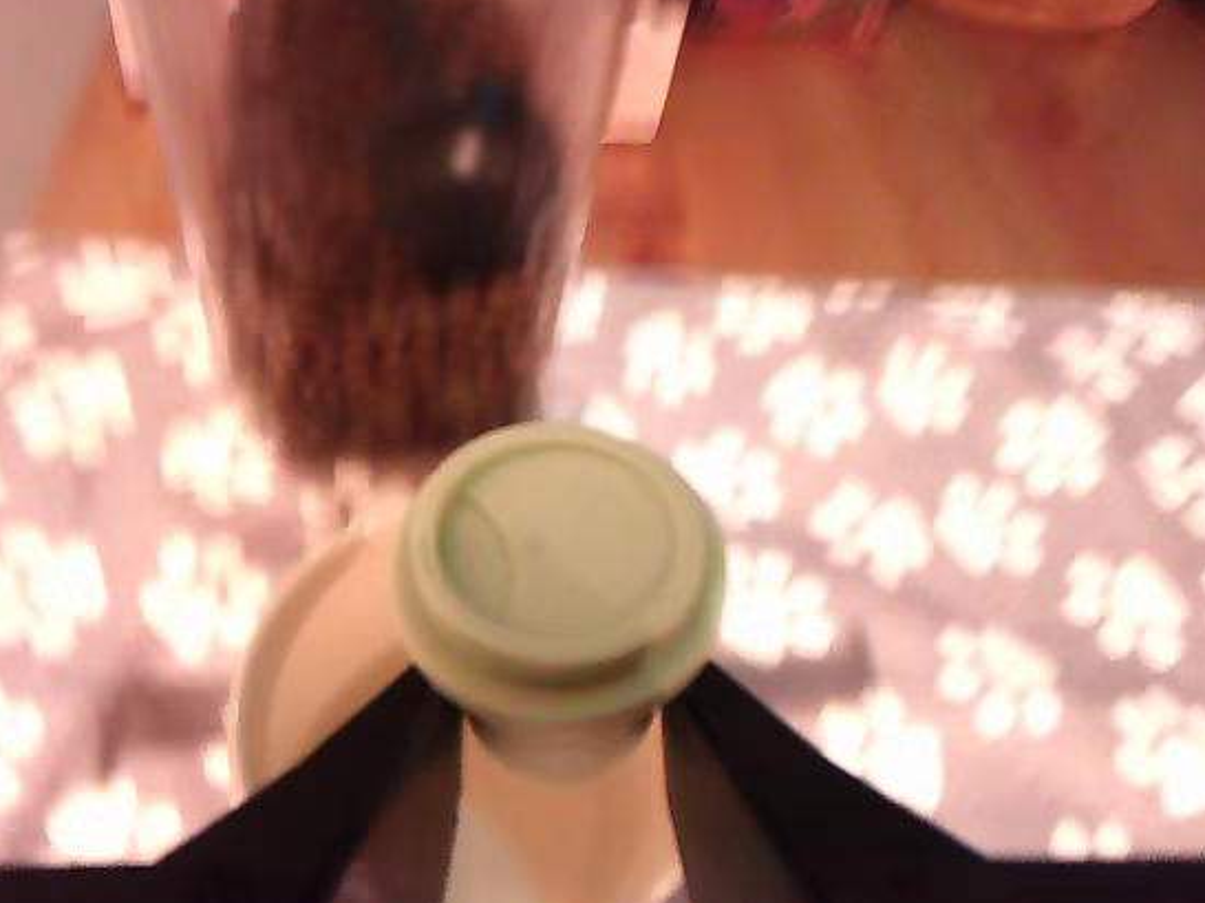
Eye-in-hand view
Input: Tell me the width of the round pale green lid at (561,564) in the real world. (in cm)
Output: Around 3.3 cm across.
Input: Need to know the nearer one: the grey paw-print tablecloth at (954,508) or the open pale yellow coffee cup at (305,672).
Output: Pretty sure it's the open pale yellow coffee cup.
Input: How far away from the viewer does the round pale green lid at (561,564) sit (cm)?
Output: 10.0 cm, roughly.
